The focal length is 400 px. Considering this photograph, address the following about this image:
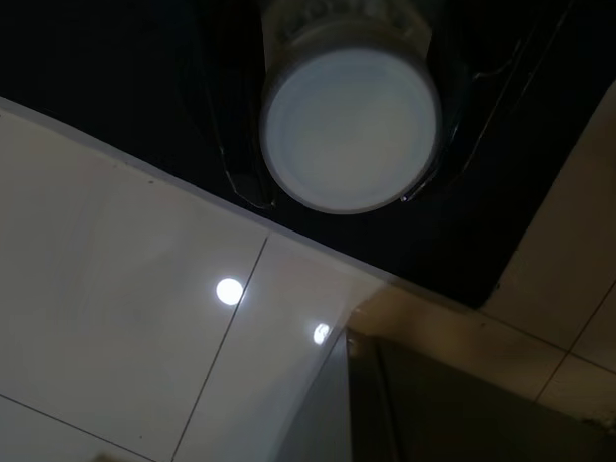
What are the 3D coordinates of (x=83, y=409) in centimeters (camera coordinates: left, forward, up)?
(50.5, 87.2, -40.1)

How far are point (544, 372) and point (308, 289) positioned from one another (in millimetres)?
526

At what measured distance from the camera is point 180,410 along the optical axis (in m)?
0.867

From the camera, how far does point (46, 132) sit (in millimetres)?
748

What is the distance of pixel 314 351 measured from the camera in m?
0.828

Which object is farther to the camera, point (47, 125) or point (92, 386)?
point (92, 386)

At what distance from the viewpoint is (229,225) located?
776 millimetres

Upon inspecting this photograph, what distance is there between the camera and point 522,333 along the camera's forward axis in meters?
0.811

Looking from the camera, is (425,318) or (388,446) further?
(425,318)

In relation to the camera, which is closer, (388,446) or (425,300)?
(388,446)

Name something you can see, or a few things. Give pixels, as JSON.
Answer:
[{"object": "round white container", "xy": [351, 123]}]

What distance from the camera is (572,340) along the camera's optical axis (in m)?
0.808

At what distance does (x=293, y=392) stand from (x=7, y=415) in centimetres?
65.9

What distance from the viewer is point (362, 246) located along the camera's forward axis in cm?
77.6

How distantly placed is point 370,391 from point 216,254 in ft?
1.317

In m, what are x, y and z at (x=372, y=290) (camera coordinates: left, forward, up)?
(-0.127, 0.797, -0.119)

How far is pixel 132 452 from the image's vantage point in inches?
35.15

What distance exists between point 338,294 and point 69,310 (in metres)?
0.567
